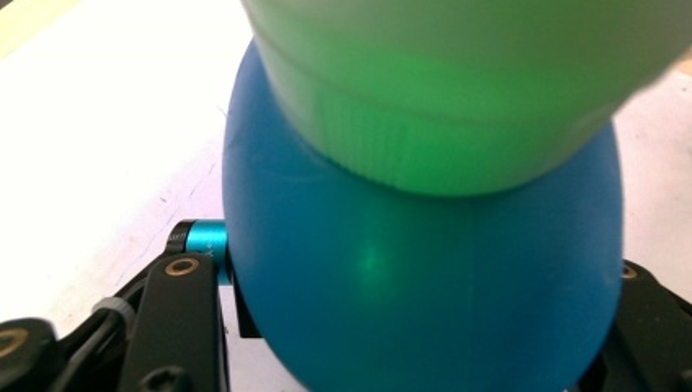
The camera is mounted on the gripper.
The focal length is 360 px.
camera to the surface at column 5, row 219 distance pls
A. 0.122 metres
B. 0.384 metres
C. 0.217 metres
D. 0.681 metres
C
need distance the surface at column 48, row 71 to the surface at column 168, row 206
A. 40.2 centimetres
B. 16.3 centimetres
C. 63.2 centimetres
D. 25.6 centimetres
B
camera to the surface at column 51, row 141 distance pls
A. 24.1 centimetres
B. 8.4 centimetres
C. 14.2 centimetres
A
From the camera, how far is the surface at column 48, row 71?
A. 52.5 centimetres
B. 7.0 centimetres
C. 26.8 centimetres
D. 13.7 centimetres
C
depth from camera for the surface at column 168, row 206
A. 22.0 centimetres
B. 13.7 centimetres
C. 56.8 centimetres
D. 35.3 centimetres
A
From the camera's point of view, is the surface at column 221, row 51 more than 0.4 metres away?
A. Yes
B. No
B
